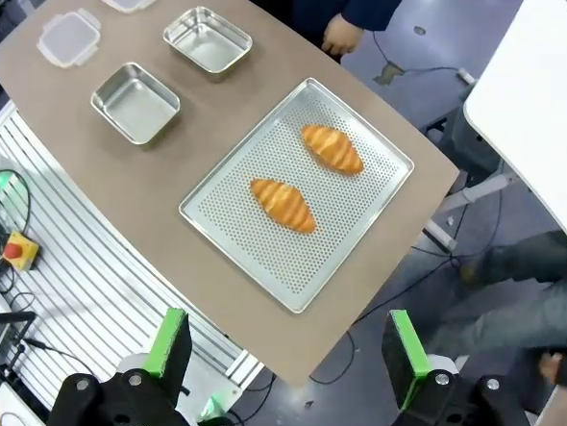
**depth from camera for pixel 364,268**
~67.3 cm

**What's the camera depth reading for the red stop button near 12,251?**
~62.9 cm

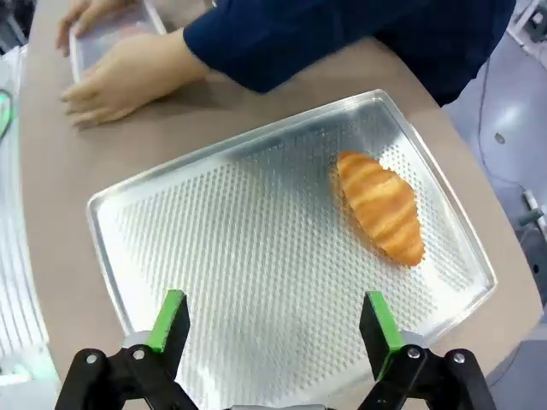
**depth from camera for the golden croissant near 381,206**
~29.2 cm

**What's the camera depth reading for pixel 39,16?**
~45.3 cm

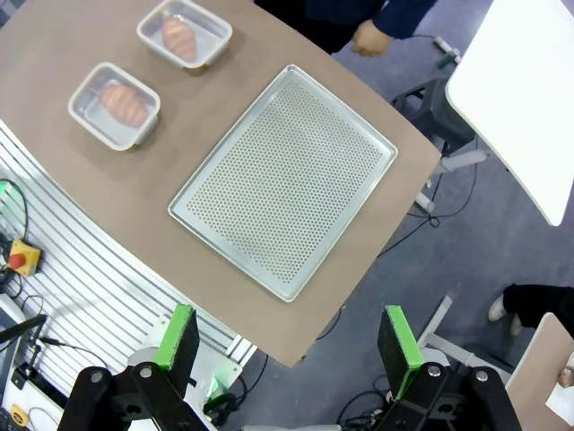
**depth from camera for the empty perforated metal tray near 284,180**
~64.7 cm

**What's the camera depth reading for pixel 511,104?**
~76.3 cm

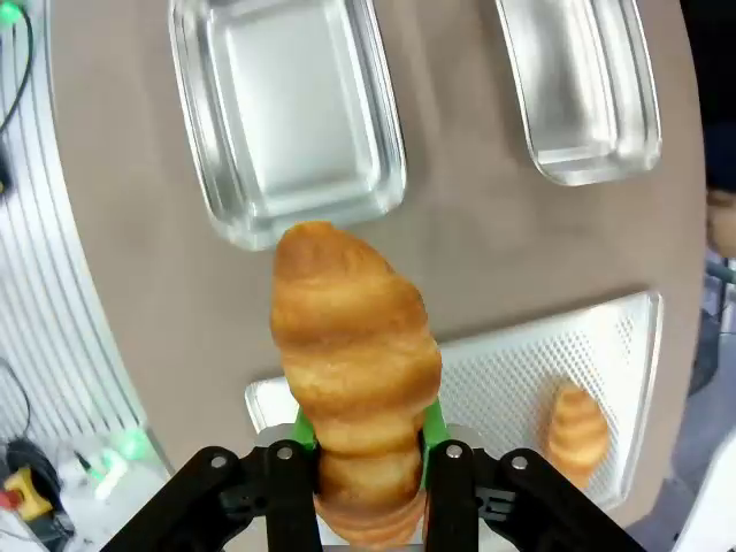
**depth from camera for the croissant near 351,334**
~10.3 cm

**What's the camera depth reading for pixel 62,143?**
~26.7 cm

